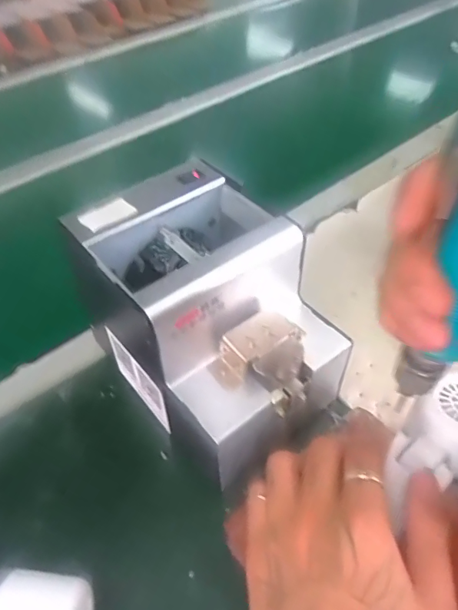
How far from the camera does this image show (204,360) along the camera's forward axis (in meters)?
0.324

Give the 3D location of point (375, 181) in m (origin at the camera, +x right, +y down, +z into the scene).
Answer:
(0.186, -0.157, 0.609)

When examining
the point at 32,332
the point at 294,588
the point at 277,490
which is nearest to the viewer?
the point at 294,588

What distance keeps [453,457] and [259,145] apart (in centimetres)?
136.7

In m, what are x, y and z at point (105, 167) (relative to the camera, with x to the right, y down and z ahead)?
(-0.182, -0.204, 0.708)

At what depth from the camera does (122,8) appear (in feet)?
3.532

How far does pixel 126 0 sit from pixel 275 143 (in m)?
0.610

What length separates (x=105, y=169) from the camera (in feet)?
2.326

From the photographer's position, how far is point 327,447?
10.96 inches

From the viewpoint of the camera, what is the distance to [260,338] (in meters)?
0.310

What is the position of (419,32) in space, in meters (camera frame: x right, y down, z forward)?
(0.445, -0.637, 1.119)

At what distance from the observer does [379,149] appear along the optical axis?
1540mm

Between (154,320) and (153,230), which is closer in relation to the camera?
(154,320)

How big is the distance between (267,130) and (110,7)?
576 millimetres

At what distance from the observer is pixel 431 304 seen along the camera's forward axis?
0.194m

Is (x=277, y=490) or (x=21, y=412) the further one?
(x=21, y=412)

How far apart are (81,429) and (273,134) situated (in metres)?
1.296

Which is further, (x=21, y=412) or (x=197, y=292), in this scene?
(x=21, y=412)

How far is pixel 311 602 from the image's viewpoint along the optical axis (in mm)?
220

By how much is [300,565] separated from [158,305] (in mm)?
152

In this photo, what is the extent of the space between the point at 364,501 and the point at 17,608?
7.90 inches

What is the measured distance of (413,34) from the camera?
1.132 m

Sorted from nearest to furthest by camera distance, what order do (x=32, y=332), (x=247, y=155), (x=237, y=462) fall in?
(x=237, y=462)
(x=32, y=332)
(x=247, y=155)
